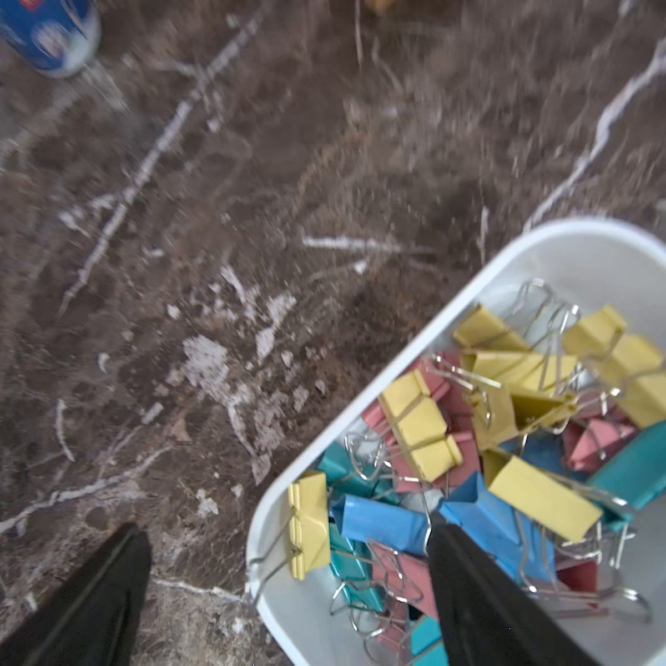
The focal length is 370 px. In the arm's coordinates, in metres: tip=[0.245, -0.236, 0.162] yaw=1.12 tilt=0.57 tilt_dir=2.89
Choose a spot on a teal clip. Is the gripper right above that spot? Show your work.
Teal clip: pixel (657, 463)
Where the gripper would land: (310, 460)
Gap right in the image ≈ 0.157 m
Gap up in the image ≈ 0.000 m
Image right, in the arm's axes = (cos(yaw), sin(yaw)) = (cos(1.12), sin(1.12)) = (0.436, 0.900)
Image up, in the arm's axes = (-sin(yaw), cos(yaw)) = (-0.900, 0.436)
Move = gap right × image right + gap up × image up = 0.157 × (0.436, 0.900) + 0.000 × (-0.900, 0.436) = (0.068, 0.141) m
Target = tip + move = (0.245, -0.236) + (0.068, 0.141) = (0.313, -0.095) m
Length of the move = √(0.068² + 0.141²) = 0.157 m
Lined up (within 0.02 m)? 0.157 ≥ 0.02, so no
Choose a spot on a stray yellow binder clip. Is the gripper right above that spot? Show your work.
Stray yellow binder clip: pixel (483, 331)
Where the gripper would land: (310, 460)
Gap right in the image ≈ 0.099 m
Gap up in the image ≈ 0.060 m
Image right, in the arm's axes = (cos(yaw), sin(yaw)) = (cos(1.12), sin(1.12)) = (0.436, 0.900)
Image up, in the arm's axes = (-sin(yaw), cos(yaw)) = (-0.900, 0.436)
Move = gap right × image right + gap up × image up = 0.099 × (0.436, 0.900) + 0.060 × (-0.900, 0.436) = (-0.011, 0.115) m
Target = tip + move = (0.245, -0.236) + (-0.011, 0.115) = (0.234, -0.121) m
Length of the move = √((-0.011)² + 0.115²) = 0.116 m
Lined up (within 0.02 m)? 0.116 ≥ 0.02, so no
